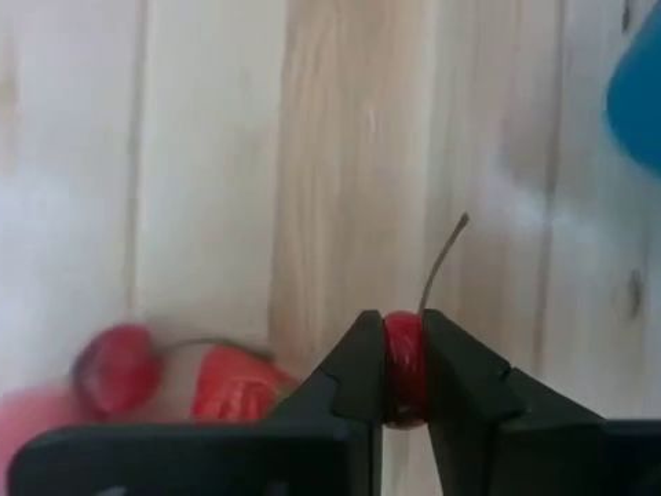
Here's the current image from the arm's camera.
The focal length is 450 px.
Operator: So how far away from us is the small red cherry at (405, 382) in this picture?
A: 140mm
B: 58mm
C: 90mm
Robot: C
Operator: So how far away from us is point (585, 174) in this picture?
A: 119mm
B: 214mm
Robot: A
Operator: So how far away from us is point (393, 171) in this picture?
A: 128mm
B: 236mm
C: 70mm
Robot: A
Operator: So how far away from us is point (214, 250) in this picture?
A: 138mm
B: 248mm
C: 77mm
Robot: A
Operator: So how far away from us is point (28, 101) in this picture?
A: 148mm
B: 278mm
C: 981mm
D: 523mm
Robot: A
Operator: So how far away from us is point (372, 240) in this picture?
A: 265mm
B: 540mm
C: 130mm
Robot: C
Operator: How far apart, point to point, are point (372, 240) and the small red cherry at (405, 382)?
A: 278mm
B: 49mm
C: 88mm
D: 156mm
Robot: B
